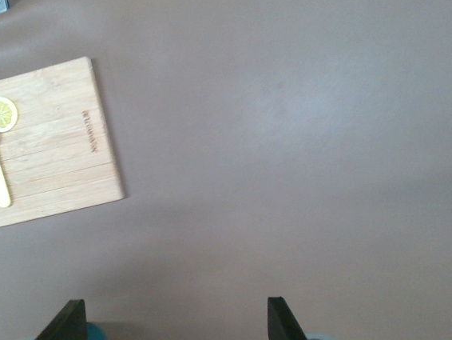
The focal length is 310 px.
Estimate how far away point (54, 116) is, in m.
0.51
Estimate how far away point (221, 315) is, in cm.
53.6
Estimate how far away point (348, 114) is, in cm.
48.9
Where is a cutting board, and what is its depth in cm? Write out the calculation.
Position in the image: (55, 154)
Opposite edges: (2, 80), (34, 218)
Size in the image = √((34 - 2)² + (218 - 80)²) = 142 px
Actual size ≈ 23.4 cm
Depth = focal length × actual size / size in the image = 310 × 23.4 / 142 = 51.1 cm
